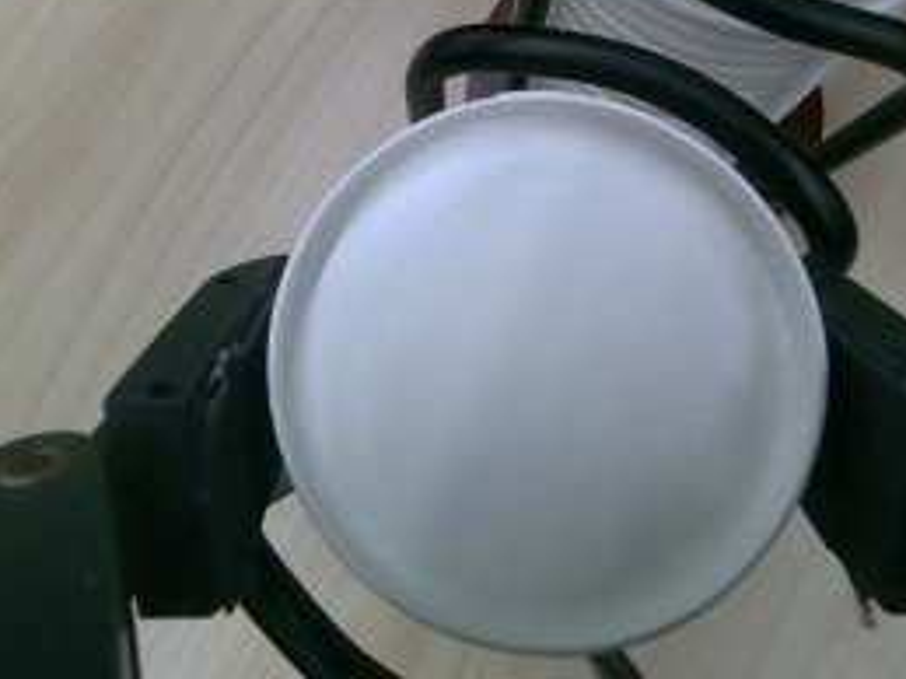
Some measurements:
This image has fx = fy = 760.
the top cup, width
1: 5 cm
2: 11 cm
1: 5 cm

